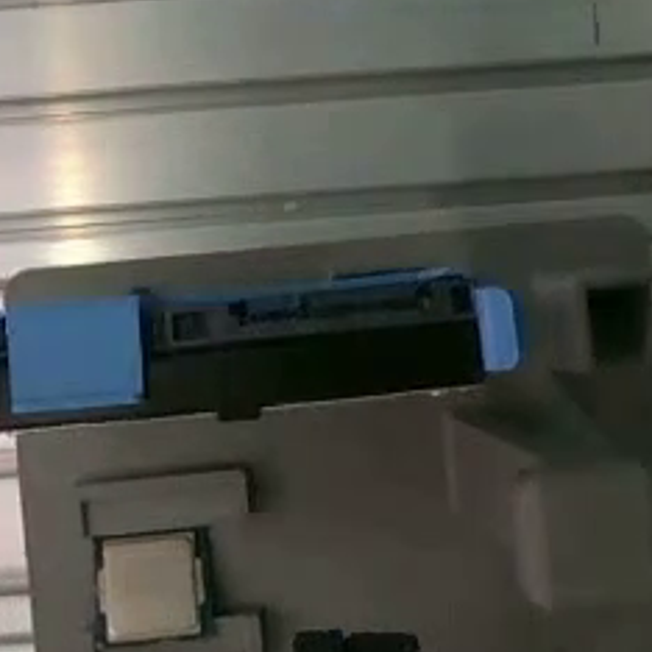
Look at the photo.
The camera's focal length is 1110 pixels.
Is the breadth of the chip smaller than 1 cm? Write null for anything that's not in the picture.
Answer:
No
